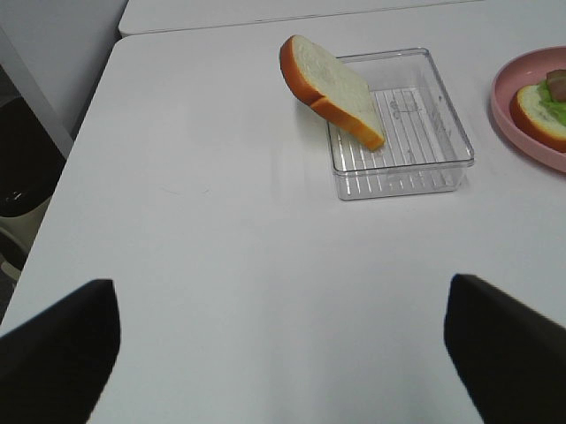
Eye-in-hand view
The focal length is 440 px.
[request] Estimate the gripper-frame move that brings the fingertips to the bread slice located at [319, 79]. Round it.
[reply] Right by 0.04m, then up by 0.02m, then forward by 0.35m
